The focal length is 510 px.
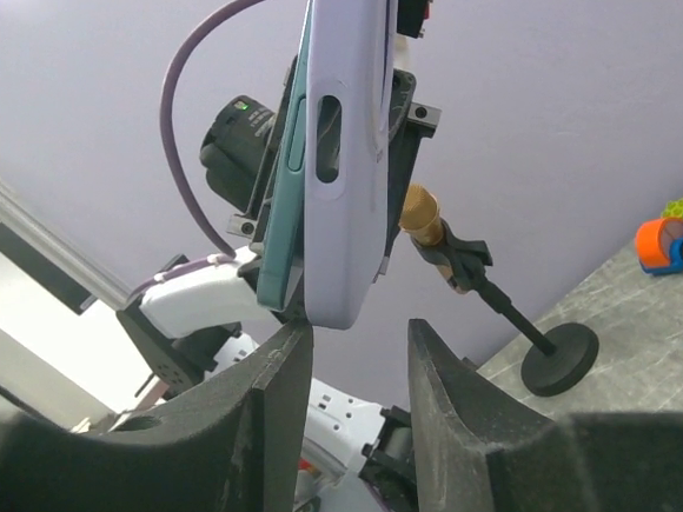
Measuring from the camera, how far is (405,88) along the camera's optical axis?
0.774 feet

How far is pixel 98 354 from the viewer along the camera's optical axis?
322.0cm

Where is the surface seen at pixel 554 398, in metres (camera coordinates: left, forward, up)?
(-0.256, 0.594, -0.172)

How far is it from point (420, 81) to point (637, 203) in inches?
14.34

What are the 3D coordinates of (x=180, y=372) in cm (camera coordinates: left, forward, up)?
(16.6, 54.0, -12.1)

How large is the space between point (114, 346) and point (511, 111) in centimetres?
320.5

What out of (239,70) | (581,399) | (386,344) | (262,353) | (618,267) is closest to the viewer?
(262,353)

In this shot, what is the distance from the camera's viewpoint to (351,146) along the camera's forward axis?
11.9 centimetres

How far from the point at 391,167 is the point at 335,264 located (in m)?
0.13

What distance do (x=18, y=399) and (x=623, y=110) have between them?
11.399 feet

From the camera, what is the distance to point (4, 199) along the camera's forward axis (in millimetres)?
808

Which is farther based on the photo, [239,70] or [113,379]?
[113,379]

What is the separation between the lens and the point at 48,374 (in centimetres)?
302.5

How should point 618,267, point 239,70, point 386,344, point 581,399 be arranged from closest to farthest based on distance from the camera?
point 581,399 < point 618,267 < point 239,70 < point 386,344

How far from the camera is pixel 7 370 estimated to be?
3.04 meters

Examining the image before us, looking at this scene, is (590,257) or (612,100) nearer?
(612,100)

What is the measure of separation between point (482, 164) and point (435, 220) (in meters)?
0.24

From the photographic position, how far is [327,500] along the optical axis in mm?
866

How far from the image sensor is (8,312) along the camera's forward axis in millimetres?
3050

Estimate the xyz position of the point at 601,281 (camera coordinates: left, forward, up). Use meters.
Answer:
(-0.363, 0.688, -0.036)

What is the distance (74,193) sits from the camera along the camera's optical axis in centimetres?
81.3

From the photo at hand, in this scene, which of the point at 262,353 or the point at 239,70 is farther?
the point at 239,70

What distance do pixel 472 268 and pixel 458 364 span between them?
47.1cm
